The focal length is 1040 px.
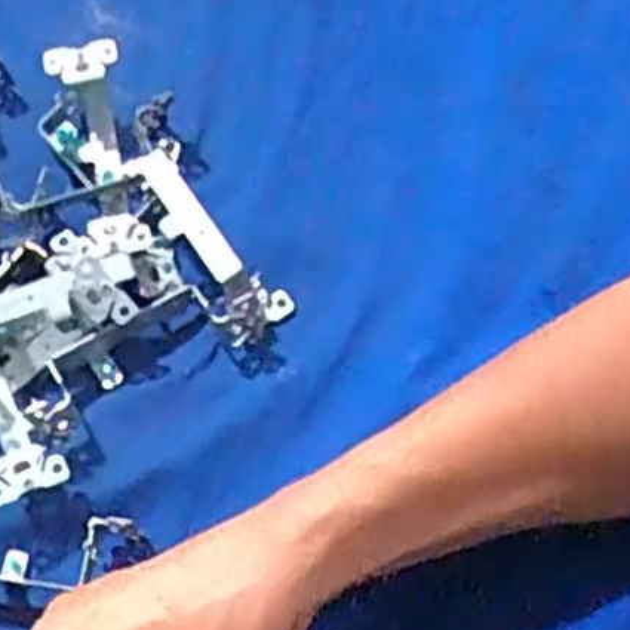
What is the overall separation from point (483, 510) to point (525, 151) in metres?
0.234

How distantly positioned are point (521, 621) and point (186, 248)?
0.214m

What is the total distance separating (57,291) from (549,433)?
213 millimetres

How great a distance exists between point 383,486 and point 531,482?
0.189 feet

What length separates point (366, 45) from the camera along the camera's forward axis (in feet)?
1.731

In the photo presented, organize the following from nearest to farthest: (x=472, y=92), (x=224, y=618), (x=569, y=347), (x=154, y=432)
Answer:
(x=224, y=618) → (x=569, y=347) → (x=154, y=432) → (x=472, y=92)

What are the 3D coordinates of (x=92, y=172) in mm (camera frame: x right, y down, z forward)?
(-105, -67, 500)

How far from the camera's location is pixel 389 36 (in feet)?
1.713

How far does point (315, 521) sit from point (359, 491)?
0.019 m

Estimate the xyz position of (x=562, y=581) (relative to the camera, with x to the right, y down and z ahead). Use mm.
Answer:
(100, 108, 414)

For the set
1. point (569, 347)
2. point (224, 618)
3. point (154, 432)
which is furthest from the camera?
point (154, 432)

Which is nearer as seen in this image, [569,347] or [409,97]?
[569,347]

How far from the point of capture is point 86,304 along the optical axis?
44.1 centimetres

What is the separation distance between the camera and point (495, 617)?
408mm

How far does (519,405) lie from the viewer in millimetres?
372

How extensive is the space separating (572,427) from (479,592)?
0.084 meters

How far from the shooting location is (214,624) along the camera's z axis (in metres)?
0.345

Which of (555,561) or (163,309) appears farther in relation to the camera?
(163,309)

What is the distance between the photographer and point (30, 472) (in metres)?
0.419

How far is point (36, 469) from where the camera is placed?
420mm

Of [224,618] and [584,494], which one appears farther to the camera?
[584,494]

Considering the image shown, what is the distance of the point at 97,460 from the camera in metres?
0.437

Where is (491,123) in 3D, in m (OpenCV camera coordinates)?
(0.091, -0.098, 0.546)
